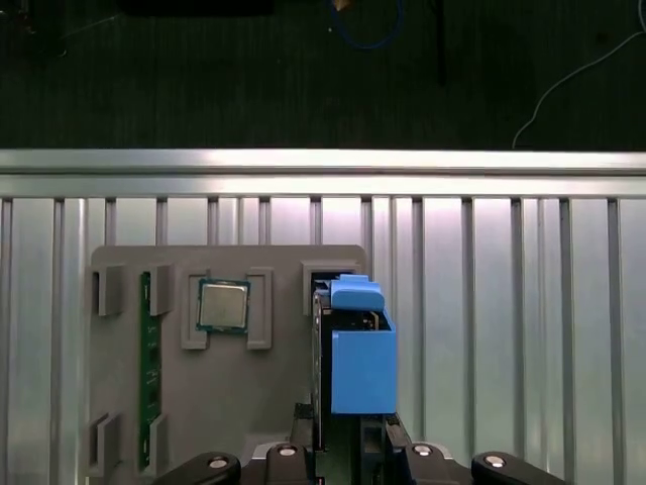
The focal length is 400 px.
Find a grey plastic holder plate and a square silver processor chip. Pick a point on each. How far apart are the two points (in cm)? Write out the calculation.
Grey plastic holder plate: pixel (232, 388), depth ≈ 29.7 cm
Square silver processor chip: pixel (223, 298), depth ≈ 28.6 cm
Difference across the image ≈ 6.9 cm
Depth difference = 29.7 − 28.6 = 1.1 cm
Total distance = √(difference across the image² + depth difference²) = √(6.9² + 1.1²) = 7.0 cm
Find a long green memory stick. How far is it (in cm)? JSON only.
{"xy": [148, 323], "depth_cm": 27.9}
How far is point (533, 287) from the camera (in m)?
0.314
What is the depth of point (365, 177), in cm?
31.4
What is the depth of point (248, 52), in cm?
111.3
